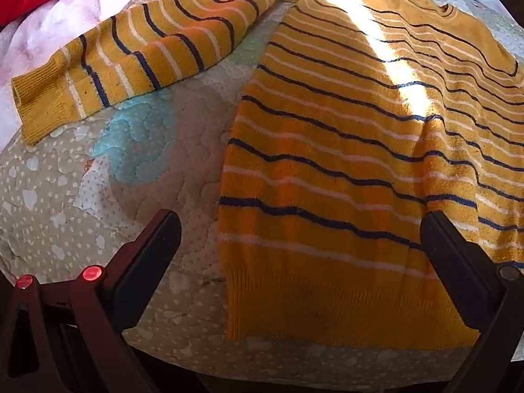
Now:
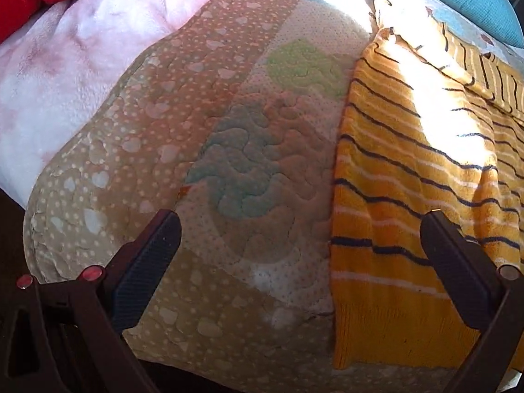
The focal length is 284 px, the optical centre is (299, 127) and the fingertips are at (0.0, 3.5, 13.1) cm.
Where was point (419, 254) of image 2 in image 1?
[326, 216]
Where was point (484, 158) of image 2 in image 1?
[425, 108]
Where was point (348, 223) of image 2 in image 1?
[234, 183]
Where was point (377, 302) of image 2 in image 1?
[269, 268]
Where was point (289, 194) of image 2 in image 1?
[181, 158]
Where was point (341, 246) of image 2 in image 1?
[225, 206]
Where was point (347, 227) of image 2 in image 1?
[233, 186]
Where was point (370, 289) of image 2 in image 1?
[259, 253]
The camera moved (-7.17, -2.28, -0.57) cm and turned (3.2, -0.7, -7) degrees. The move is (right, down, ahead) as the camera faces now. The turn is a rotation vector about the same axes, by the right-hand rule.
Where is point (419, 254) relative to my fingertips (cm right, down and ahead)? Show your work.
Match in image 1: (326, 216)
Lens distortion: too large to triangulate
Depth ~ 17.0 cm
Right of the camera ~ 8.2 cm
Down from the camera ~ 8.8 cm
From the fingertips = (right, down, depth) - fingertips = (8.2, 8.8, 17.0) - (0.0, 3.5, 13.1) = (8.2, 5.3, 3.9) cm
Between the fingers? no
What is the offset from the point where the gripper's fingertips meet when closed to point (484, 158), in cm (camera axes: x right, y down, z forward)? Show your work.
Match in image 1: (425, 108)
Lens distortion: too large to triangulate
Depth ~ 24.9 cm
Right of the camera ~ 19.2 cm
Down from the camera ~ 3.2 cm
From the fingertips = (right, down, depth) - fingertips = (19.2, 3.2, 24.9) - (0.0, 3.5, 13.1) = (19.2, -0.3, 11.8) cm
Between the fingers? no
